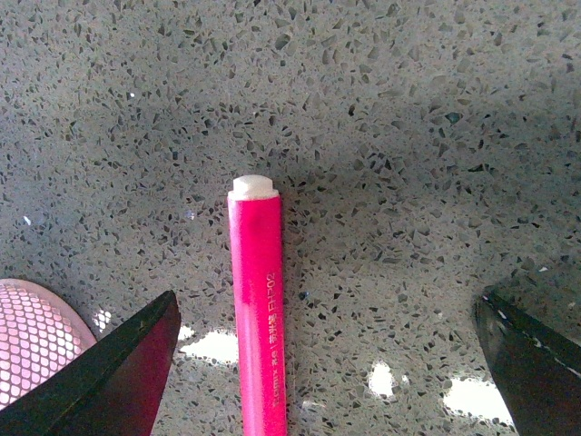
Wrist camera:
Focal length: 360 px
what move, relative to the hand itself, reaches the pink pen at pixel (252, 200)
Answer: Left: 0.7 inches; up: 0.9 inches; forward: 0.6 inches
